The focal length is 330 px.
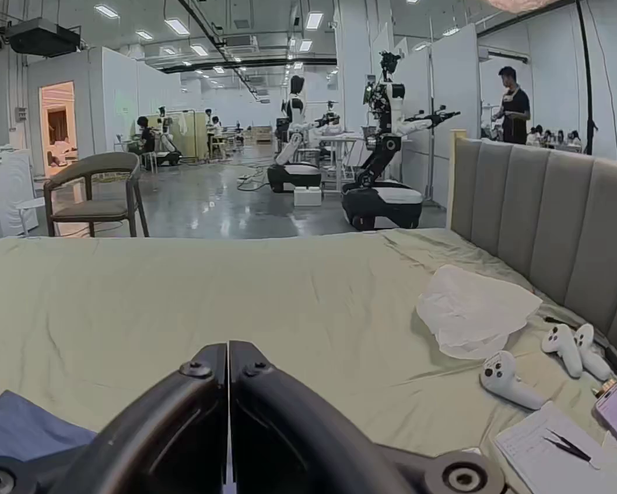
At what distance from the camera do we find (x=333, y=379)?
1.763 feet

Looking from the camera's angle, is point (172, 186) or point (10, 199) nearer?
point (10, 199)

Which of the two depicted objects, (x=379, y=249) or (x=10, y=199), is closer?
(x=379, y=249)

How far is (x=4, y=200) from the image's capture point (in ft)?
6.783

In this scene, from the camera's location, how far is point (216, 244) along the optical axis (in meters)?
1.118

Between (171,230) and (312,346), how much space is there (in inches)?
102.09

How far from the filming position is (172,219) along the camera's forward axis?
3.212 meters

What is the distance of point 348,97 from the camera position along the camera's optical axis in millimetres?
5823

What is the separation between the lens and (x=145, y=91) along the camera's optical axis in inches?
270.23

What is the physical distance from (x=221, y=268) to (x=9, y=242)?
999mm

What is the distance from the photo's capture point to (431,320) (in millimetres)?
640

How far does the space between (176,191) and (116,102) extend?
3756mm

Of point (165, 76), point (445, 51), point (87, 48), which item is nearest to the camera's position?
point (445, 51)

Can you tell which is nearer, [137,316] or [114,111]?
[137,316]

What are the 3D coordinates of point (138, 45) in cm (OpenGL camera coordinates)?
(-416.2, 514.2, -655.4)

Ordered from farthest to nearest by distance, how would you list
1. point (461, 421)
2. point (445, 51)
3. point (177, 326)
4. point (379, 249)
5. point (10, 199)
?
point (445, 51) → point (10, 199) → point (379, 249) → point (177, 326) → point (461, 421)

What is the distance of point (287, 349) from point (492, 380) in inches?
14.66

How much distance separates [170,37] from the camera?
6.591 meters

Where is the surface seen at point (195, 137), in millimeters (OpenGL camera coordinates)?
(-2568, 2520, -7004)

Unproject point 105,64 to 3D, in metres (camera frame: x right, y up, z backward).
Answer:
(-4.379, 4.041, -5.591)

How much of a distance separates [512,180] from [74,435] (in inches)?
45.36

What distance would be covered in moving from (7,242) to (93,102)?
6732 mm

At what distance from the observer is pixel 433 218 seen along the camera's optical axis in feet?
10.483
